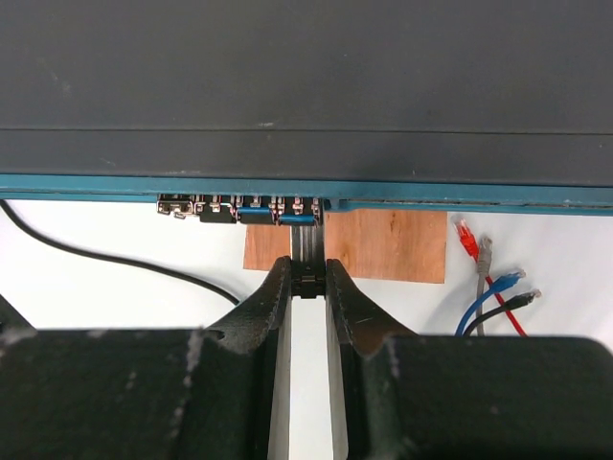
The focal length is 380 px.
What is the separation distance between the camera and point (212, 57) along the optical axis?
118mm

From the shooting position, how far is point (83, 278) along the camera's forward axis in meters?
0.446

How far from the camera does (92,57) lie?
0.122 m

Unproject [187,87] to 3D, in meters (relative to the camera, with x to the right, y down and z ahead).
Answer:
(-0.039, -0.046, 0.118)

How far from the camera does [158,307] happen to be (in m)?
0.437

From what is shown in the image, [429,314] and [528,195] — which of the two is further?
[429,314]

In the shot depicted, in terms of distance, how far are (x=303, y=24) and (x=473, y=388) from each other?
0.376 ft

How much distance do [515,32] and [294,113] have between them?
0.070 meters

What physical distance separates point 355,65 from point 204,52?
48 mm

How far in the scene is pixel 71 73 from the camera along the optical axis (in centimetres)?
12.3

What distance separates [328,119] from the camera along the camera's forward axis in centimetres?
11.4

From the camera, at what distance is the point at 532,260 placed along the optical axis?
0.404m

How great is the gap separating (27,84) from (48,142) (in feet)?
0.071

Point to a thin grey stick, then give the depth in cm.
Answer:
[304,251], 14.0 cm

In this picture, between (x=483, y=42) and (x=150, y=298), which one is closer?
(x=483, y=42)

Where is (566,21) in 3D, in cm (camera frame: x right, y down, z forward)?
(7.5, -6.2, 10.9)

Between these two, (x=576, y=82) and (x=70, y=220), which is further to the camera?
(x=70, y=220)

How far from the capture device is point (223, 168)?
0.116m
